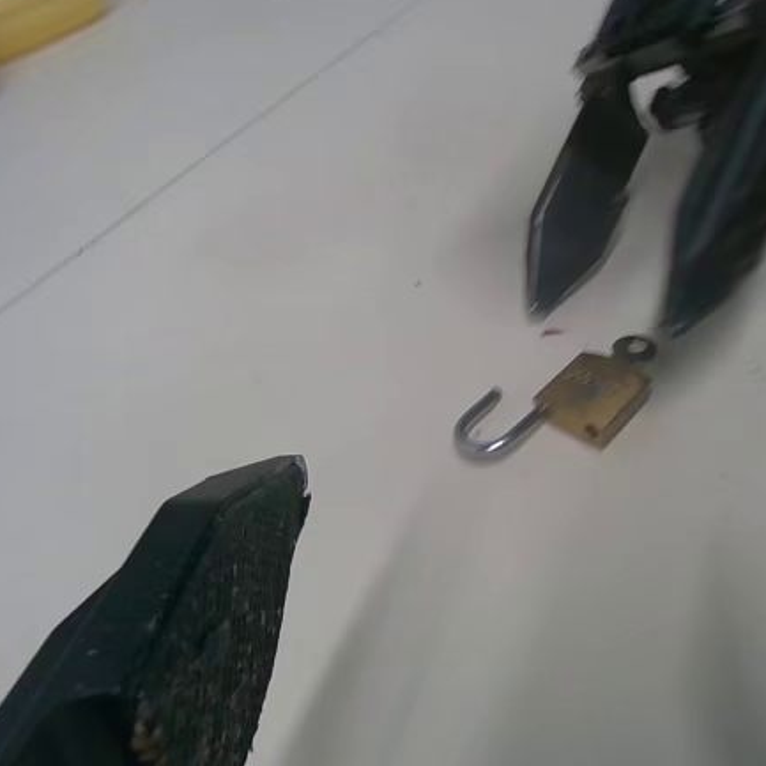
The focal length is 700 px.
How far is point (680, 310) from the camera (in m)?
0.145
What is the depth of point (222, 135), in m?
0.354
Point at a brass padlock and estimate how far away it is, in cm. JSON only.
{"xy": [597, 393], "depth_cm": 18.1}
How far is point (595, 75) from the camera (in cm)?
18.5
